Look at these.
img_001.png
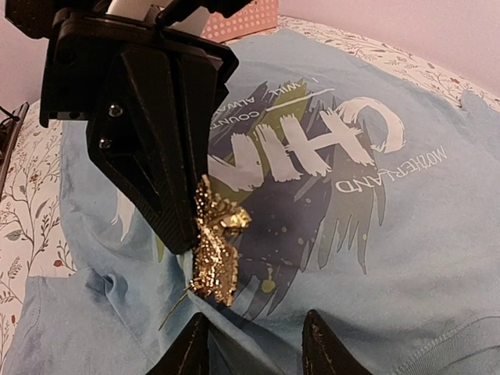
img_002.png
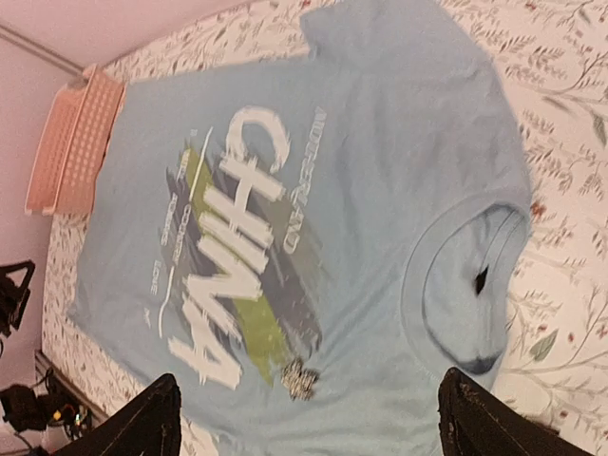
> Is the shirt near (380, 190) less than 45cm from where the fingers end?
Yep
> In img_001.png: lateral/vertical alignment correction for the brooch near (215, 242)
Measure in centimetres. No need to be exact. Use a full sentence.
The end effector points straight at the brooch near (215, 242) after shifting 1cm to the left and 4cm up.
